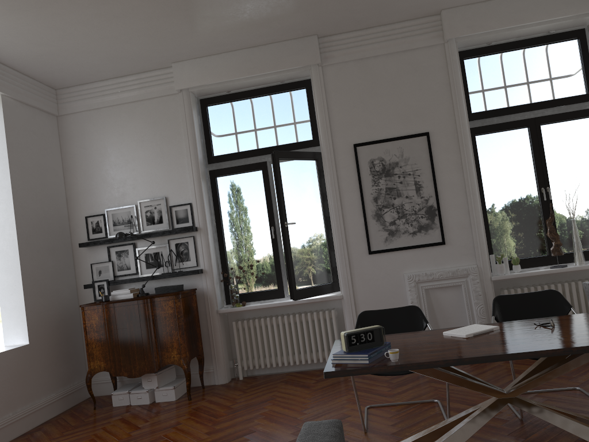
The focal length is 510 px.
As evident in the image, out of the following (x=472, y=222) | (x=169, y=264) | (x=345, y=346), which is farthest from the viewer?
(x=169, y=264)

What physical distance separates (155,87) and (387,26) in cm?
294

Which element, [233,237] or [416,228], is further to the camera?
[233,237]

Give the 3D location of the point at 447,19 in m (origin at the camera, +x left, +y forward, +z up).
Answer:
(-1.74, 5.80, 2.42)

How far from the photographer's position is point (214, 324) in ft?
20.5

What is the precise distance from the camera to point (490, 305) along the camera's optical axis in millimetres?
5784

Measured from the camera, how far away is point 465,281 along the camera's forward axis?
19.0 feet

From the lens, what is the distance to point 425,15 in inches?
233

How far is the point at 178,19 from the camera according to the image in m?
5.22

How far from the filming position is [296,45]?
6059mm

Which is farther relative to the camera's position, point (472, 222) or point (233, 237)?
point (233, 237)

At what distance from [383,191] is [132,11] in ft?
10.8

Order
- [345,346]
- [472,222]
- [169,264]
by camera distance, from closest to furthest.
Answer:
[345,346] < [472,222] < [169,264]

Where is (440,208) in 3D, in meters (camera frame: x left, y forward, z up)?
(-1.69, 5.91, 0.27)

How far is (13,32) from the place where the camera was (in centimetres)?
503

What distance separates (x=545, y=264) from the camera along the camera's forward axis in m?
5.97

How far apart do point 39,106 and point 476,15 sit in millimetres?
5284

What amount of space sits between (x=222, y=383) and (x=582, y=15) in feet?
19.5

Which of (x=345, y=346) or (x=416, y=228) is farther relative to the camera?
(x=416, y=228)

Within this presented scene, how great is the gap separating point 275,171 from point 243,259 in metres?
1.30

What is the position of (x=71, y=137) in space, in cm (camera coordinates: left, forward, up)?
(290, 663, 122)

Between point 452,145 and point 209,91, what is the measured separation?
308 cm

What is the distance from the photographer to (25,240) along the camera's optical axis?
18.8 ft
